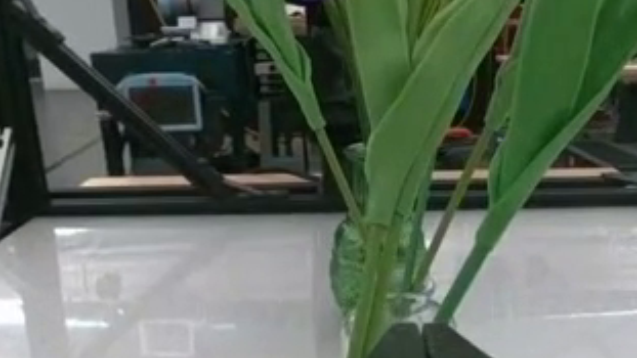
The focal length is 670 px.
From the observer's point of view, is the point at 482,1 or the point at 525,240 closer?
the point at 482,1

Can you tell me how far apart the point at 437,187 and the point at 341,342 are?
371 millimetres

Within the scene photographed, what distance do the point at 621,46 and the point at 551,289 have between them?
41.9 cm

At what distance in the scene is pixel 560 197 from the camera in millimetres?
750

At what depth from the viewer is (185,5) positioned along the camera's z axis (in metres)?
2.789

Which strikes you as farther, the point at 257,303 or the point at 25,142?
the point at 25,142

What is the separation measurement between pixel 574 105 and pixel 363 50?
2.92 inches

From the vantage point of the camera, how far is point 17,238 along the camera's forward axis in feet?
2.300

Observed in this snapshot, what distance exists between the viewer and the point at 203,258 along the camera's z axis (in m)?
0.628

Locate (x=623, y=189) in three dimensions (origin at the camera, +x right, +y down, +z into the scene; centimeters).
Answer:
(35.7, 1.2, 75.1)

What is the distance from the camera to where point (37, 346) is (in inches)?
18.89

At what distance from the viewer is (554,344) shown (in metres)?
0.453

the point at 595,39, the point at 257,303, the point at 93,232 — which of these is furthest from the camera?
the point at 93,232

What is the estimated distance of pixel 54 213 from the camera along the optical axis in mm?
771

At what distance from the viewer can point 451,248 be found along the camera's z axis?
63.5 cm

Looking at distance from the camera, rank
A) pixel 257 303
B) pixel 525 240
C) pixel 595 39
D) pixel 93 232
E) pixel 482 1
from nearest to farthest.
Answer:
pixel 595 39 → pixel 482 1 → pixel 257 303 → pixel 525 240 → pixel 93 232

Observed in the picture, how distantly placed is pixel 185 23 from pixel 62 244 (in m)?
2.255

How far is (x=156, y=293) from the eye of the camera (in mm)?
557

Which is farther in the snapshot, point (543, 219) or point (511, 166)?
point (543, 219)

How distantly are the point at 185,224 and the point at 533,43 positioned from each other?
0.611 metres

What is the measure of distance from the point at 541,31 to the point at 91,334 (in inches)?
17.13

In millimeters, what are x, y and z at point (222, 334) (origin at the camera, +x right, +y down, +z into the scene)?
(-71, 116, 488)

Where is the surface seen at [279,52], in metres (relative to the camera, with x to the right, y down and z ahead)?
(-0.017, -0.058, 0.314)
